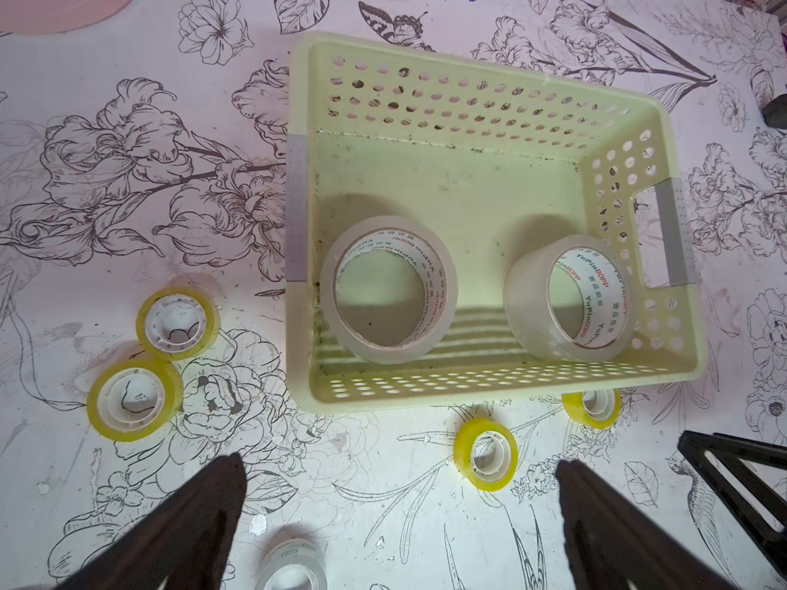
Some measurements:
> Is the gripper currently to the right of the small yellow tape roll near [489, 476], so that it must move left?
No.
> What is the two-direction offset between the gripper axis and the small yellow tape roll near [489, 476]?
Right by 7.2 centimetres and down by 15.4 centimetres.
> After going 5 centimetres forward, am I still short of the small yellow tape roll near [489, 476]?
Yes.
